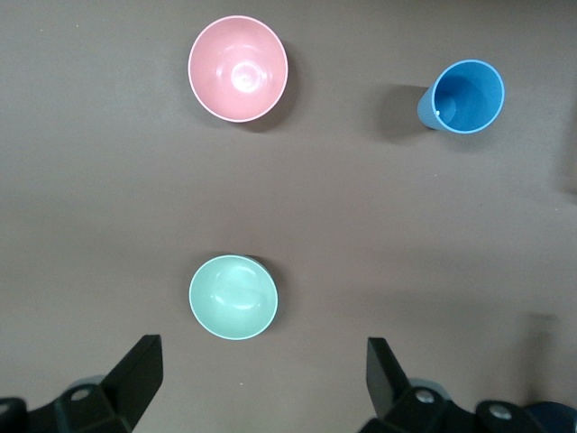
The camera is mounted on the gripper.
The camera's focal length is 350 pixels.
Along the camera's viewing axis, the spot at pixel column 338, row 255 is 55.3 cm out.
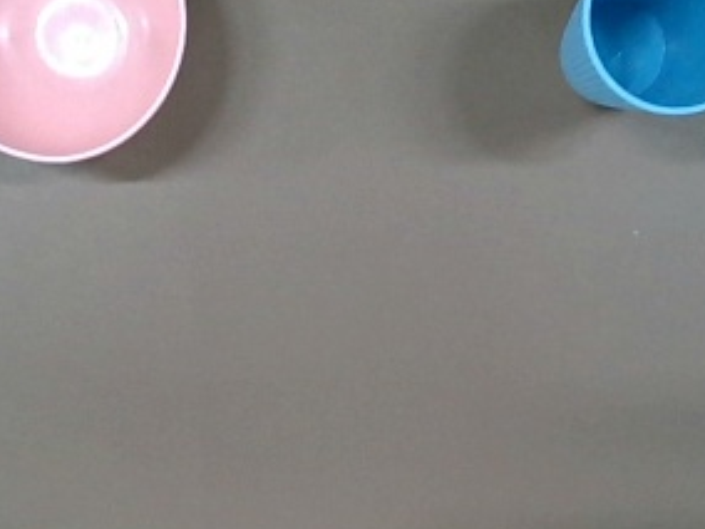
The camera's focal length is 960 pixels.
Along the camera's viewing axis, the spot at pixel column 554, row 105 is 52.7 cm out.
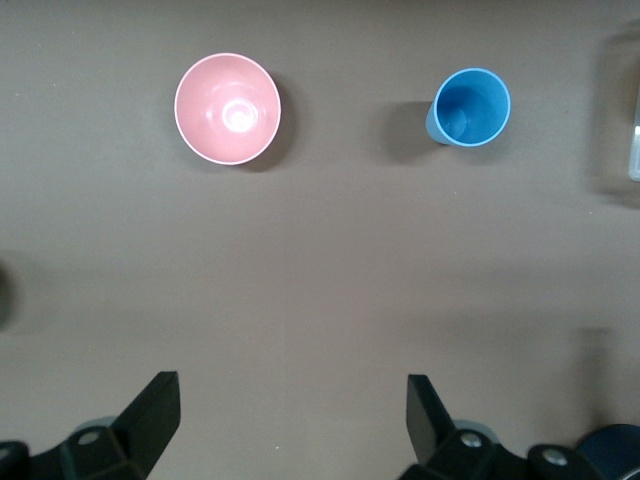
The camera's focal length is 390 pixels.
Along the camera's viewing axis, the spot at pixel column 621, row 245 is 53.3 cm out.
